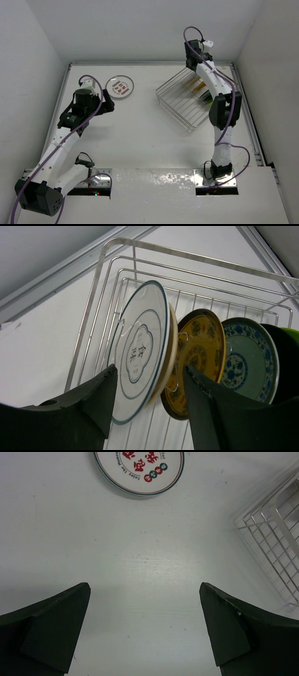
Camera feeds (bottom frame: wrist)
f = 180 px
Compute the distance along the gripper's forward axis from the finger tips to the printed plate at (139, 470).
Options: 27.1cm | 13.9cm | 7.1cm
27.1cm
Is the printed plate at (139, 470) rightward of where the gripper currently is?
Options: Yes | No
No
